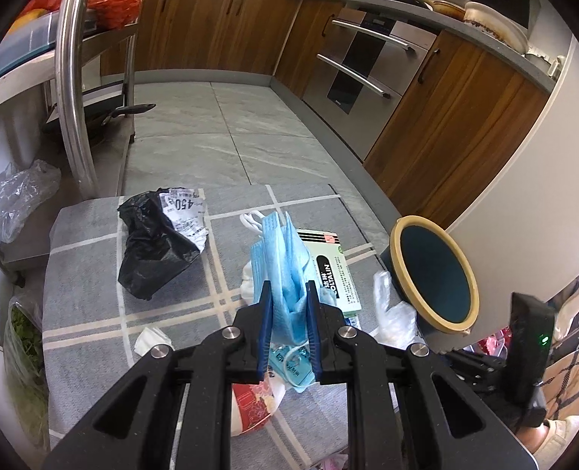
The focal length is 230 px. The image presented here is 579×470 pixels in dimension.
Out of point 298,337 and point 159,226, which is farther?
point 159,226

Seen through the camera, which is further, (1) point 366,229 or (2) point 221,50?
(2) point 221,50

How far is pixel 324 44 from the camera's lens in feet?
2.885

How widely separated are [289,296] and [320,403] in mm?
184

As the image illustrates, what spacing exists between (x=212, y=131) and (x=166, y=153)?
0.811ft

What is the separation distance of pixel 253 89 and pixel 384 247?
1.311m

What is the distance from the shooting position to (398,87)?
2.057ft

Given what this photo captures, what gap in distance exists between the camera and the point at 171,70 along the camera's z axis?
3.438 ft

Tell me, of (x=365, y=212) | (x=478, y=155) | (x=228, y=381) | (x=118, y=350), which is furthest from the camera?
(x=365, y=212)

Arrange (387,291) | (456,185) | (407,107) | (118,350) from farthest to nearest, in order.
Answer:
(407,107) > (456,185) > (387,291) > (118,350)

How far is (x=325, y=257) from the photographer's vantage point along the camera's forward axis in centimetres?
31.6

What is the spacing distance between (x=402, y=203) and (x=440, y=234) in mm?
295

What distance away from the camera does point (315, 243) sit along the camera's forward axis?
32.6 cm

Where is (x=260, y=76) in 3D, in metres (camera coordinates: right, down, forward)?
(-0.203, -1.116, 1.346)

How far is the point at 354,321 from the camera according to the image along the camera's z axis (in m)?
0.275

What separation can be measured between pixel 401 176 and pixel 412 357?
77.1 cm

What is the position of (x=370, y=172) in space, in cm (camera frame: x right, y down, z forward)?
(31.3, -24.2, 83.4)

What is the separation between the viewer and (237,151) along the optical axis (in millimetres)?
830

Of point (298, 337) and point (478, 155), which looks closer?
point (298, 337)

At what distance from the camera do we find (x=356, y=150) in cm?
88.1

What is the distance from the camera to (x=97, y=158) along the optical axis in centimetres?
44.9

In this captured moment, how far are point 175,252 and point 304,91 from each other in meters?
1.222

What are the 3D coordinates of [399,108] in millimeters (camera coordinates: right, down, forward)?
(380, -435, 647)
